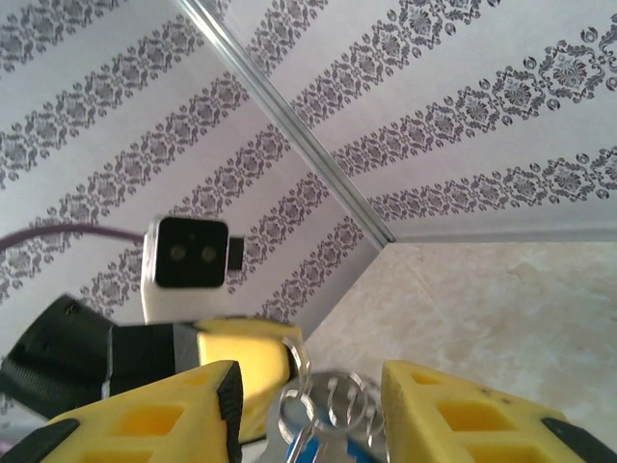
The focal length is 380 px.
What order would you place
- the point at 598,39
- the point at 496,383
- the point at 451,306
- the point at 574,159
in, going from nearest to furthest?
the point at 598,39, the point at 496,383, the point at 574,159, the point at 451,306

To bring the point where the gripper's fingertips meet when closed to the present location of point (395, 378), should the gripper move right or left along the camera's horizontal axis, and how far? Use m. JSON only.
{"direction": "right", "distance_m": 0.018}

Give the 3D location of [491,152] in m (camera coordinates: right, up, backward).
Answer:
(0.259, 0.117, -0.535)

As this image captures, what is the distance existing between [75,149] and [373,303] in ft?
1.986

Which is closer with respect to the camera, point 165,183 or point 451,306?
point 451,306

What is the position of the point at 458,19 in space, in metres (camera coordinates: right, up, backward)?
(0.173, 0.249, -0.433)

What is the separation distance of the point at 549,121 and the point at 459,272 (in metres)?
0.257

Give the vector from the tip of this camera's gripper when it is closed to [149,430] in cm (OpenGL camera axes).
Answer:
(-3.2, -0.3, 2.0)

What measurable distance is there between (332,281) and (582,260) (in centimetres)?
50.3

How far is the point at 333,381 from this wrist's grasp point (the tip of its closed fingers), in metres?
0.059

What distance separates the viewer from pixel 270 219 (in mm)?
812

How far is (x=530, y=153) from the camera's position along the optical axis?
490 mm

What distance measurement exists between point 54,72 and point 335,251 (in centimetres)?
63.5

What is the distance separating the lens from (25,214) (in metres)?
0.633

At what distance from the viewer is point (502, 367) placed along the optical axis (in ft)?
1.386

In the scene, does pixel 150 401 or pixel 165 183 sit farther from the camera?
pixel 165 183

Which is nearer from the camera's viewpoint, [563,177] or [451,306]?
[563,177]

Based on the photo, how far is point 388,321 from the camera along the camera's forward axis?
0.636m

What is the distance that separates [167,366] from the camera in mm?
192

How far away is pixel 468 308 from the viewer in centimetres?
53.2

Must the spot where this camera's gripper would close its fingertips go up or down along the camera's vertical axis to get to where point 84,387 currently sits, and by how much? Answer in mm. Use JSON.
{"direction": "down", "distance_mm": 57}

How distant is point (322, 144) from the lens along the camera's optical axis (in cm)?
82.9

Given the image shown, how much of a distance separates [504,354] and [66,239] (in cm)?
69.9

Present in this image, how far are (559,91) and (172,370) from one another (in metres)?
0.468

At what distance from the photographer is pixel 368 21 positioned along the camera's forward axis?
1.702 feet

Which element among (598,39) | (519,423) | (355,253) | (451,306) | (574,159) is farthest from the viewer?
(355,253)

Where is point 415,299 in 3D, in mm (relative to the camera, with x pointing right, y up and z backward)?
(178, -106, -631)
